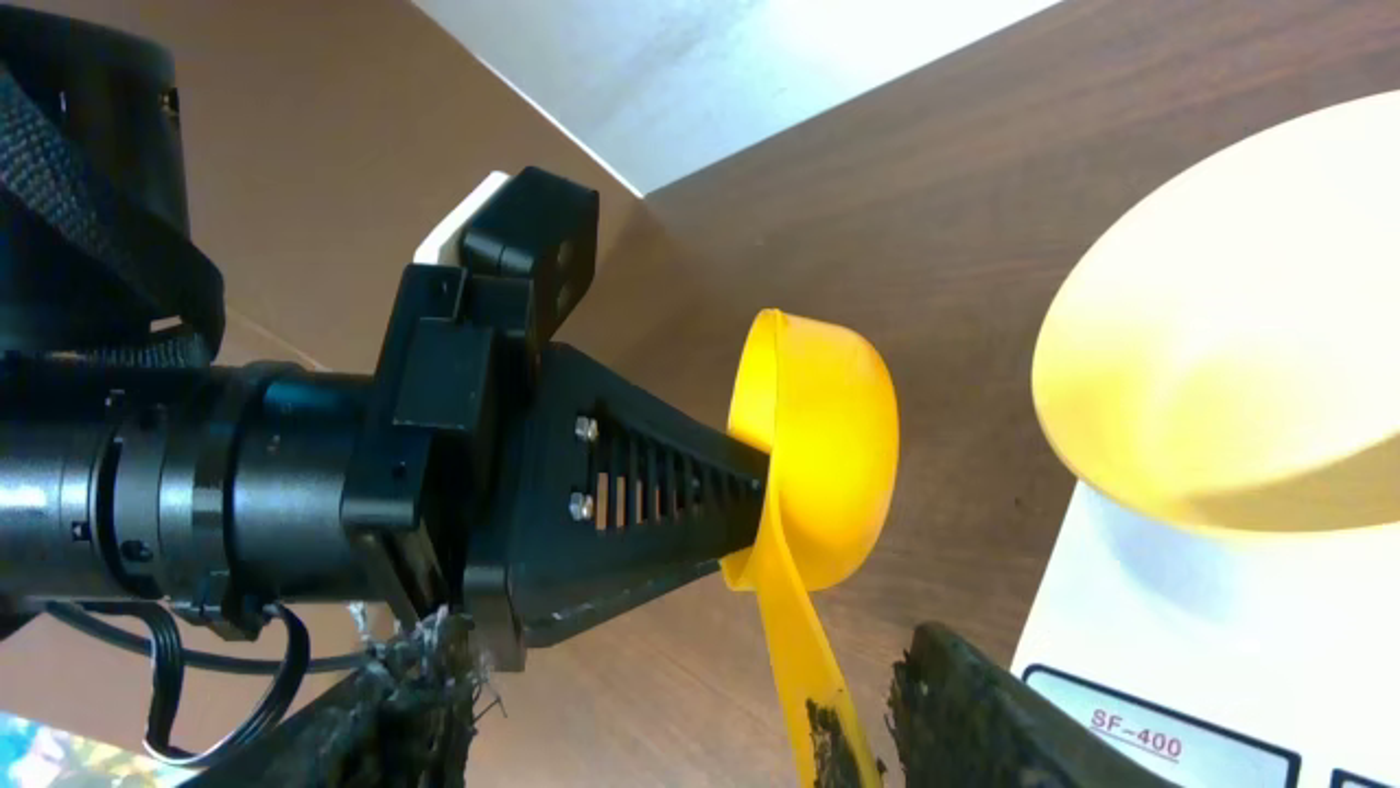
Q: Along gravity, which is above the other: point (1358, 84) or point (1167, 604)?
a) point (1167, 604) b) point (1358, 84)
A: a
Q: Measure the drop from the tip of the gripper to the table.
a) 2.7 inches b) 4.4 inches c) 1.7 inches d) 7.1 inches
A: d
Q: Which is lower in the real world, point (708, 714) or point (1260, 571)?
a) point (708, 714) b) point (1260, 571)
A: a
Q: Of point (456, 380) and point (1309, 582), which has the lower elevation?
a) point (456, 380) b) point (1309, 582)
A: b
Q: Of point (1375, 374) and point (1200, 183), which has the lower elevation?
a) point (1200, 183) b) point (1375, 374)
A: b
